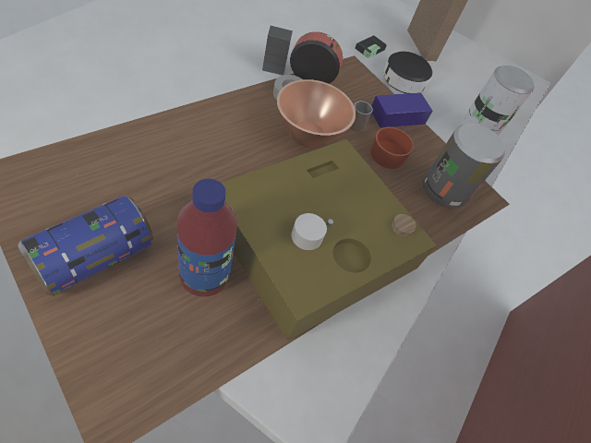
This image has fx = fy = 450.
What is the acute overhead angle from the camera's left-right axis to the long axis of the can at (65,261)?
Roughly 40°

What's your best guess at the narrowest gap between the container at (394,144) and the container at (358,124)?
Roughly 3.0 cm

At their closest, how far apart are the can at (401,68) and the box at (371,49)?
Roughly 3.8 cm

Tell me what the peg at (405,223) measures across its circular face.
Roughly 2.8 cm

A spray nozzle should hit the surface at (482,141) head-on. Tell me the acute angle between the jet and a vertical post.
Roughly 0°

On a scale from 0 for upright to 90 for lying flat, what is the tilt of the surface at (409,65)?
Roughly 90°

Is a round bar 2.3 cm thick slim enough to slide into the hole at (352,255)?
Yep

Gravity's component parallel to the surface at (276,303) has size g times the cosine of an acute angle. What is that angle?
Roughly 0°

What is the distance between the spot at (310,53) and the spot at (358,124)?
Roughly 14.0 cm

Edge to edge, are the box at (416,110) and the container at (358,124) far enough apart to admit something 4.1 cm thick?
Nope

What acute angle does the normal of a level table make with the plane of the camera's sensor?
Roughly 54°

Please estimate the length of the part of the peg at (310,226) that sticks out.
Roughly 2.1 cm

